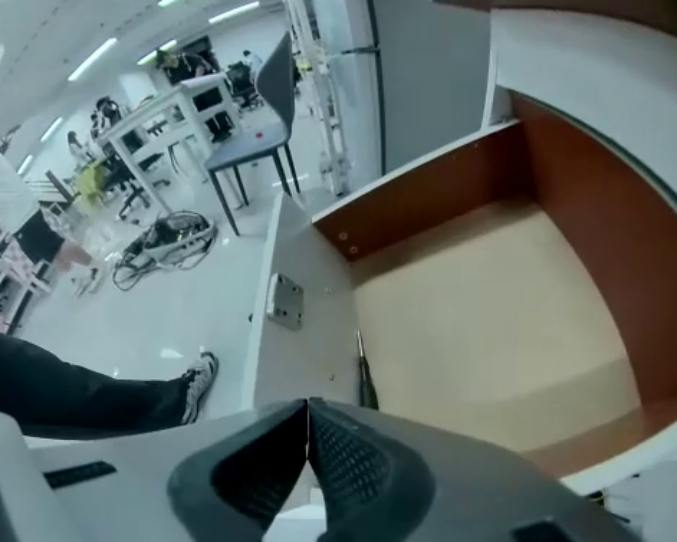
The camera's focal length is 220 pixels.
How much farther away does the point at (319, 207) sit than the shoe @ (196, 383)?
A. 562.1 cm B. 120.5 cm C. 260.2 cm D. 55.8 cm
D
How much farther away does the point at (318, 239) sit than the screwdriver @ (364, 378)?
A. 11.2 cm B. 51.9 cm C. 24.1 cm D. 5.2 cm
D
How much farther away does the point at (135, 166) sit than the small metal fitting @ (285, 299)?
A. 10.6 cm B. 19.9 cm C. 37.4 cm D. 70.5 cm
D
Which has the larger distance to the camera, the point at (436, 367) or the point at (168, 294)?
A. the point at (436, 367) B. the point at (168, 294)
B
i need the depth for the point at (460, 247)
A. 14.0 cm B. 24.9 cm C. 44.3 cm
B
